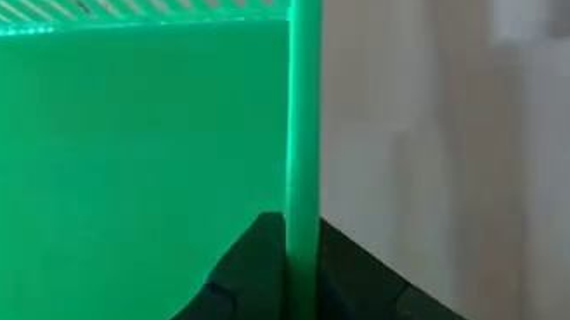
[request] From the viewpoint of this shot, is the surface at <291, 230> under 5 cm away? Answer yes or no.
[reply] No.
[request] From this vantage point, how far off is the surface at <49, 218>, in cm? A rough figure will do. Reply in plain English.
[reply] About 16 cm.
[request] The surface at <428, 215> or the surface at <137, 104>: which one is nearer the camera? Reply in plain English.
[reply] the surface at <137, 104>
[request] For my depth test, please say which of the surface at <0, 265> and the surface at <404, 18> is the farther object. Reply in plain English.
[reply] The more distant is the surface at <404, 18>.
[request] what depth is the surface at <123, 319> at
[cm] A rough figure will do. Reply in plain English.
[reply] Looks like 16 cm.
